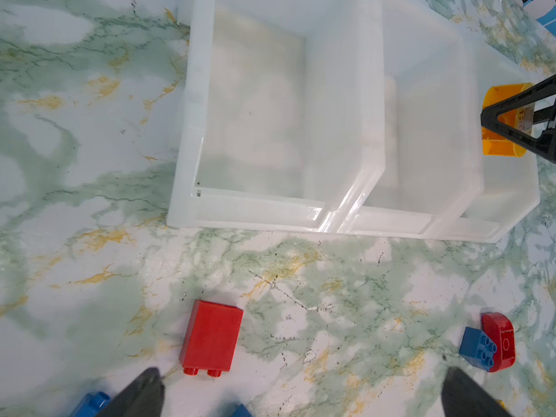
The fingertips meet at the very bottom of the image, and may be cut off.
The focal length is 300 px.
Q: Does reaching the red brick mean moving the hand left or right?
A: The red brick? left.
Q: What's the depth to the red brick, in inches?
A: Around 8.0 in.
